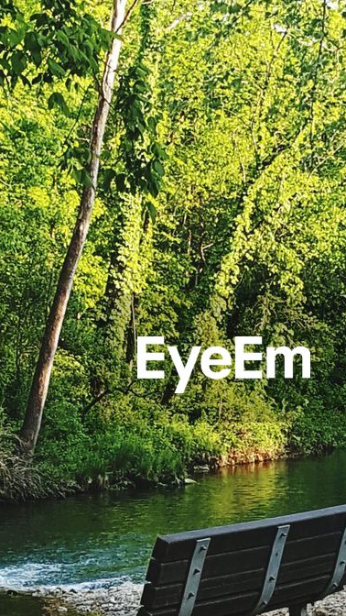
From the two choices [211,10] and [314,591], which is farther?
[211,10]

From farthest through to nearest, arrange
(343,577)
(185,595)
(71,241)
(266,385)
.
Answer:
(266,385), (71,241), (343,577), (185,595)

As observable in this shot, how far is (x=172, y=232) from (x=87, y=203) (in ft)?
33.0

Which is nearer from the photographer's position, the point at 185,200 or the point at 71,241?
the point at 71,241

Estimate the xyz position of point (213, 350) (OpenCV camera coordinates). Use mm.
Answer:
(1179, 1233, 34182)

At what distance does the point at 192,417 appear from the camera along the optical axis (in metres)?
32.8

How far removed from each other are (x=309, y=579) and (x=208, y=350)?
27.5m

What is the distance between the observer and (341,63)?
11.7 m

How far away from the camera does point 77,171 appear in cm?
757

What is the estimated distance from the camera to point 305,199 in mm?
33630

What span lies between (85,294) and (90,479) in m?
5.67

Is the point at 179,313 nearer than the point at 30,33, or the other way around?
the point at 30,33

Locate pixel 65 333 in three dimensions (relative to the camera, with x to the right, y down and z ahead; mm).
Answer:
(-2667, 628, 29393)

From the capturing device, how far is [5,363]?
27618 millimetres

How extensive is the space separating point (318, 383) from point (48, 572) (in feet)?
84.6

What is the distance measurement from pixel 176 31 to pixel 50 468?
12939 mm

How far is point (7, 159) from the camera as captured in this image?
1113 inches

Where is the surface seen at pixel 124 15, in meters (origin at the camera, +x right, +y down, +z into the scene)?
(-1.00, -6.07, 24.87)

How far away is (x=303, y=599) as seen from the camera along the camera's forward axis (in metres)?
6.49

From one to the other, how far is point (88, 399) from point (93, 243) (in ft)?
14.0

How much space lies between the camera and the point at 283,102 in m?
33.7

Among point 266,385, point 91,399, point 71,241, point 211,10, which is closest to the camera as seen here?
point 211,10

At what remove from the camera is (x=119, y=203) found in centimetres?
3161
